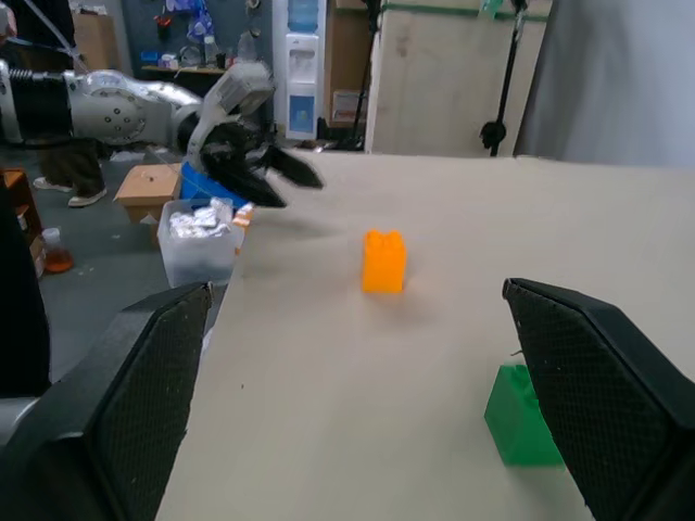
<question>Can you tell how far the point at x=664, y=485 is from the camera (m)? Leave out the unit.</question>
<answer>0.058</answer>
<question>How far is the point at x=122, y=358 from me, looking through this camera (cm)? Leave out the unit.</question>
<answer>6.4</answer>
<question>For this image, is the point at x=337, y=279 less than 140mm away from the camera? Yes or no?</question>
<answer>No.</answer>
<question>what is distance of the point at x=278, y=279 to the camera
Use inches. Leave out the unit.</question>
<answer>13.7</answer>
